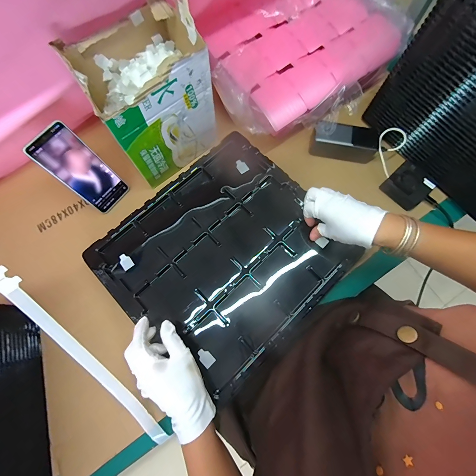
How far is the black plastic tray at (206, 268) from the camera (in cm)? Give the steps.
Edges: (130, 319), (282, 170)
Real size parallel to the image plane ~ 38.4 cm
Apparent size = sqrt((282 - 130)**2 + (319 - 170)**2) = 213 px
Focal length ~ 250 px
Distance = focal length * real size / apparent size = 250 * 38.4 / 213 = 45.1 cm
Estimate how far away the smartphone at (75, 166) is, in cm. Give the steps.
Edges: (39, 134), (116, 204)
Real size parallel to the image plane ~ 19.3 cm
Apparent size = sqrt((116 - 39)**2 + (204 - 134)**2) = 104 px
Distance = focal length * real size / apparent size = 250 * 19.3 / 104 = 46.4 cm
